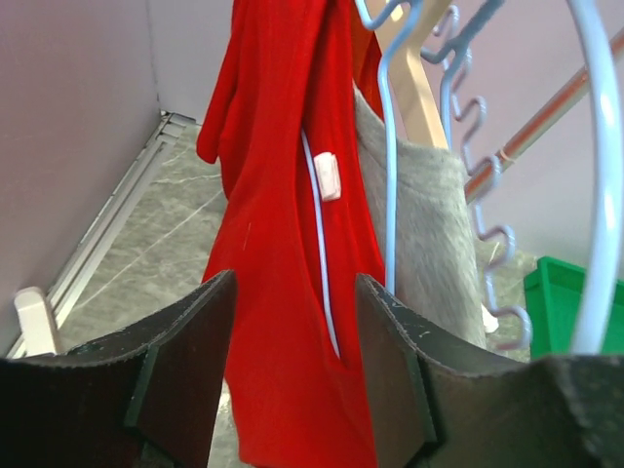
Prompt: How far is the grey garment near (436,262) from the end of the gripper fingers, in millimeters? Number only.
Response: 56

